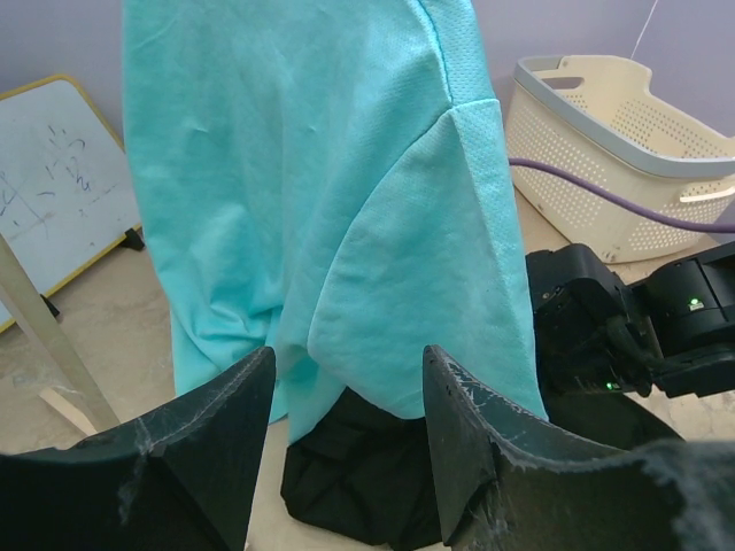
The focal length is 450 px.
- Next, the distance between the surface at (116, 242) and the surface at (639, 127). Give it in cm.
- Close to 92.6 cm.
- what depth is the surface at (105, 126) at
Give it in cm.
- 62.4 cm.
- camera distance: the surface at (627, 289) less than the surface at (355, 478)? Yes or no?
- Yes
- In the actual world, the surface at (105, 126) is how far from the surface at (655, 413), in cm?
- I'd say 80.9 cm.
- distance the surface at (355, 478) and the surface at (627, 289)
Give it in cm.
- 28.3 cm or so.
- Work out how far the surface at (655, 413) is from the camera's viewpoint. Give it in cm.
- The surface at (655, 413) sits about 51.8 cm away.
- Need depth of the surface at (497, 48) from the camera. Give it in cm.
- The depth is 80.0 cm.
- Is the surface at (639, 127) nearer to the camera than the surface at (116, 242), or the other way round?
- The surface at (116, 242), I think.
